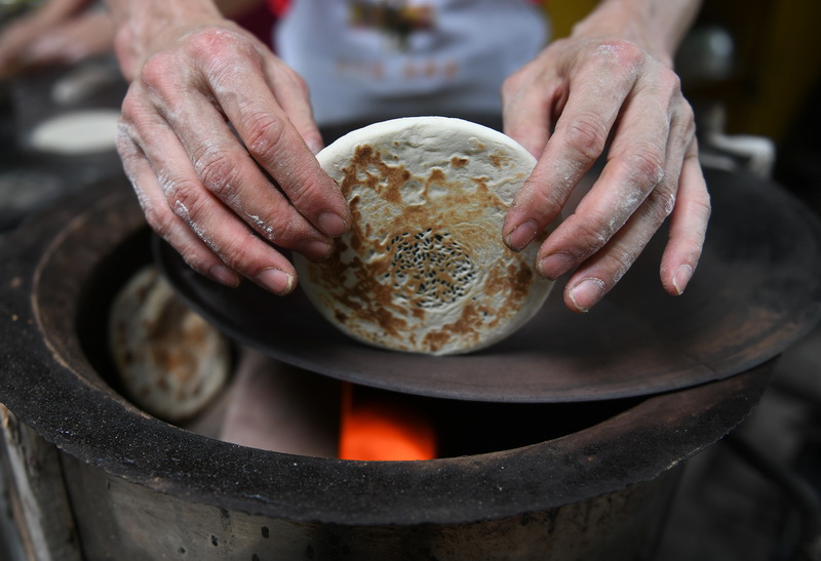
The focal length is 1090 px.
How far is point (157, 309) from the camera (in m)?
0.657
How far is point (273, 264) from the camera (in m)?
0.464
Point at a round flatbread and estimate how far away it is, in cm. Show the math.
Pixel: (426, 238)
Endpoints: (424, 117), (428, 353)
Span in the image = √((428 − 424)² + (353 − 117)²) = 236 px
True span ≈ 10.8 cm
Depth = focal length × true span / span in the image = 1090 × 10.8 / 236 = 49.9 cm
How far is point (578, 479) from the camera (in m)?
0.433
